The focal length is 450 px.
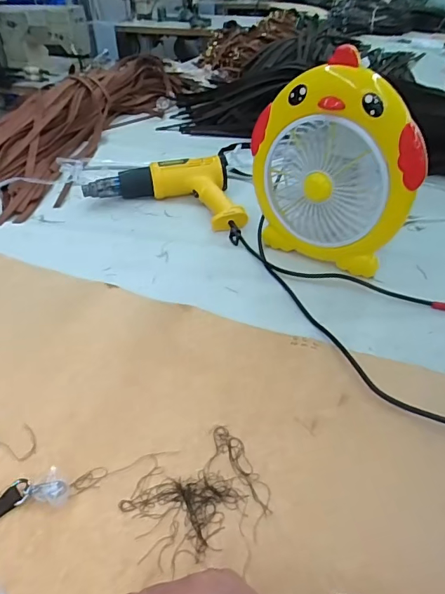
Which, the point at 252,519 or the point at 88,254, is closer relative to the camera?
the point at 252,519

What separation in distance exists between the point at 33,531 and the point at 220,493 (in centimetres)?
16.8

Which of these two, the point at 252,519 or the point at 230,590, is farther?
the point at 252,519

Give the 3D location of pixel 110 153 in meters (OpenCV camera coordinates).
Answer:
(-0.274, -0.351, 1.093)

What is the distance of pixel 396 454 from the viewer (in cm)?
42.7

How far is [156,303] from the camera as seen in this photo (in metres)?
0.625

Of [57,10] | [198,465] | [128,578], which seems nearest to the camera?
[128,578]

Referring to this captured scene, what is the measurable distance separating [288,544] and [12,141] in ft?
3.112

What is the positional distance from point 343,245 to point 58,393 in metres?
0.428

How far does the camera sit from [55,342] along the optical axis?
1.874 feet

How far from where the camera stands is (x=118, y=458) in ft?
1.465

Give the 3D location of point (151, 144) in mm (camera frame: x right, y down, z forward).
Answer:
(-178, -383, 1126)

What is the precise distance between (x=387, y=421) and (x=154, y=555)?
0.254 m

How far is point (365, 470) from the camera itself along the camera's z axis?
42.3cm

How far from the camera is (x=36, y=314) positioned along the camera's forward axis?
2.018 ft

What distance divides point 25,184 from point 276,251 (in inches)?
21.20

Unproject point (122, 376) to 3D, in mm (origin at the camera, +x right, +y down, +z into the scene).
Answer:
(-119, 95, 531)

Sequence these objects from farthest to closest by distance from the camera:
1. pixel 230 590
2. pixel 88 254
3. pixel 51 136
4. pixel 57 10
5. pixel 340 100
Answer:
1. pixel 57 10
2. pixel 51 136
3. pixel 88 254
4. pixel 340 100
5. pixel 230 590

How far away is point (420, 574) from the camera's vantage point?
357 mm

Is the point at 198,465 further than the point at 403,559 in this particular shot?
Yes

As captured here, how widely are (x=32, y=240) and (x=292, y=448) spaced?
579 millimetres

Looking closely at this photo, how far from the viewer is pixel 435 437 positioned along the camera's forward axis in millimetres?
431

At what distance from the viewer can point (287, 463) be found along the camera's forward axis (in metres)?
0.436
